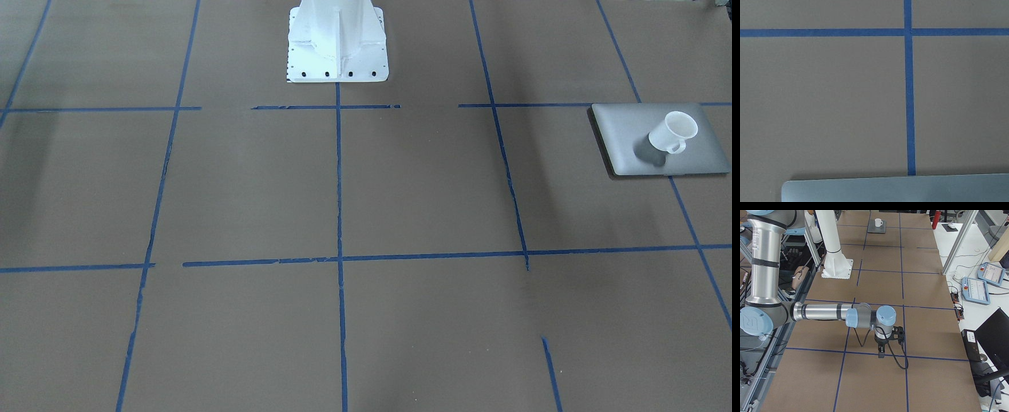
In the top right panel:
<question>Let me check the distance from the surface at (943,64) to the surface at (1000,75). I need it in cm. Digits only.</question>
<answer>7.5</answer>
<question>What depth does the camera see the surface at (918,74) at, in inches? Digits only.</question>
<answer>14.6</answer>
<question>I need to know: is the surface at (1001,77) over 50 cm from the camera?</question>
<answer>no</answer>
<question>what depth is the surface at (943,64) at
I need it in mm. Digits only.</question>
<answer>372</answer>
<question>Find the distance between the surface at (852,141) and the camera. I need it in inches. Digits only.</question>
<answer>14.3</answer>
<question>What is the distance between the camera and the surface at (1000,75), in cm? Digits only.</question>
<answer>36.9</answer>
